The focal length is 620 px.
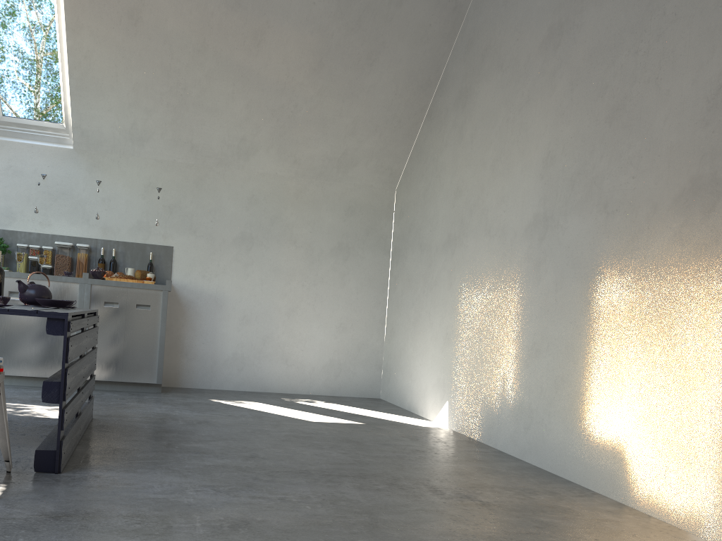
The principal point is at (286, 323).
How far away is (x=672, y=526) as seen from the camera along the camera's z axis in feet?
9.79

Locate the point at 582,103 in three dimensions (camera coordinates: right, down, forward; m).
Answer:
(1.88, -1.38, 3.87)

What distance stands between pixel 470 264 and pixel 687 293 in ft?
7.21

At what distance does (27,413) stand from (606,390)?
12.6 ft

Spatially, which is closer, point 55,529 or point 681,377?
point 55,529

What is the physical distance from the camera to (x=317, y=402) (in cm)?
624

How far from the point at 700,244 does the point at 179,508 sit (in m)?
2.74

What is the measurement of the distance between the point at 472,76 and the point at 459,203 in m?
1.09

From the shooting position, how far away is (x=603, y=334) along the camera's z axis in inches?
140

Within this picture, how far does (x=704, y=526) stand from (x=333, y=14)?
4714 mm

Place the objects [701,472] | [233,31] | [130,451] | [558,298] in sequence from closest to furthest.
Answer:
1. [701,472]
2. [130,451]
3. [558,298]
4. [233,31]

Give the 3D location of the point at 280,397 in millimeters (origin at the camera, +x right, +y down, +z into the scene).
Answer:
(-48, 772, 6383)

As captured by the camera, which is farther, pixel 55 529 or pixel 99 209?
pixel 99 209

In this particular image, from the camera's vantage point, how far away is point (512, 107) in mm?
4659

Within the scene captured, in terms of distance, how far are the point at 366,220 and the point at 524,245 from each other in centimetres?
267

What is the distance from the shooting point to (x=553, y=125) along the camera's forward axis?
415cm

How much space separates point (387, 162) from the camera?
261 inches

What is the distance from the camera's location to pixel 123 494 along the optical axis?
9.17ft

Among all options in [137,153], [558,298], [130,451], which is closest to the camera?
[130,451]

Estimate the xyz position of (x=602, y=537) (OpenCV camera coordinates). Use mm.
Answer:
(1401, 952, 2740)

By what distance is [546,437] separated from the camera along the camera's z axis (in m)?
4.00

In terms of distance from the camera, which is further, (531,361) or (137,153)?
(137,153)

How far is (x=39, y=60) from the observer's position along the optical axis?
18.7 ft
